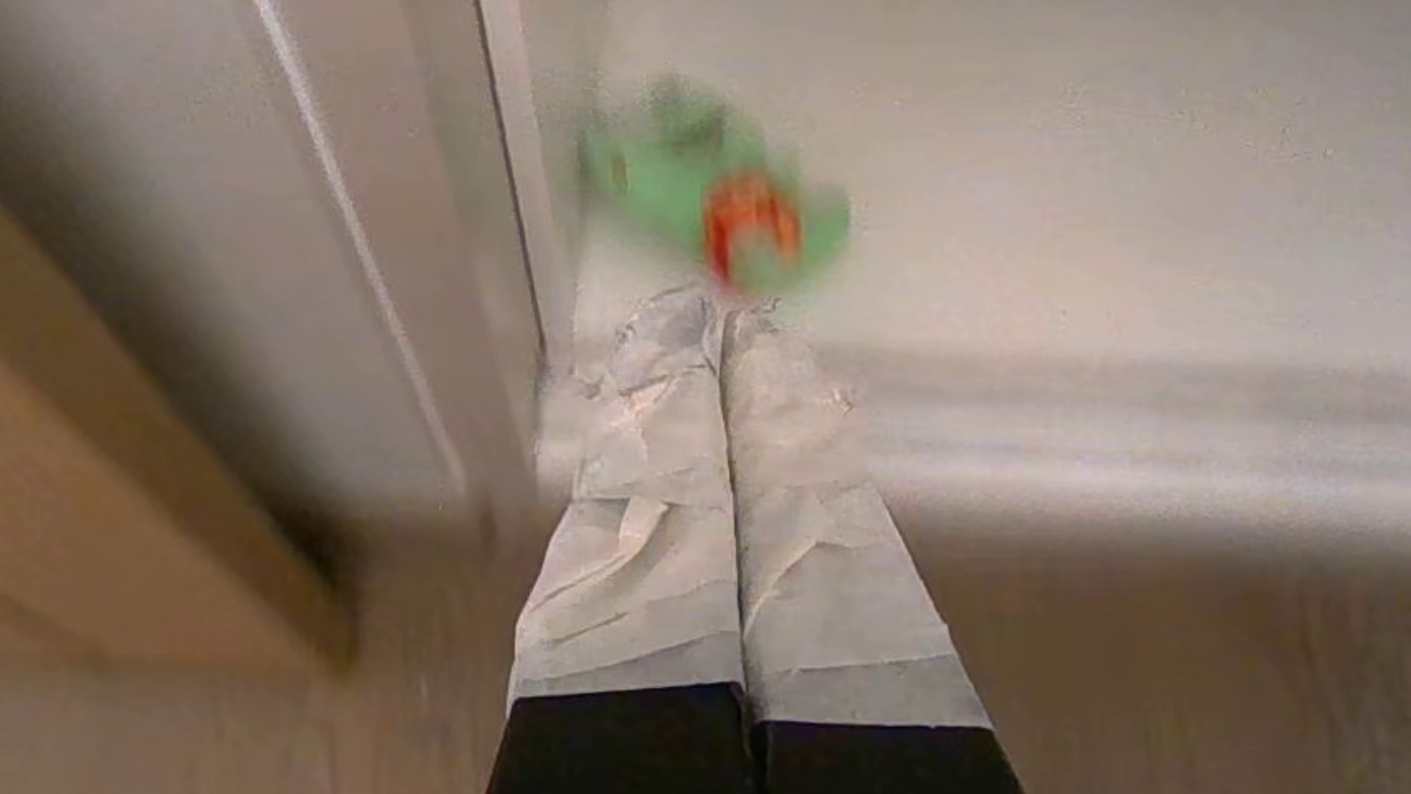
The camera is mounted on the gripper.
Prompt: I'm curious how long the green toy is. A rough figure will do.
Response: 175 millimetres

Prompt: Compute the depth of the green toy in camera coordinates. A rough figure will do.
Response: 735 millimetres

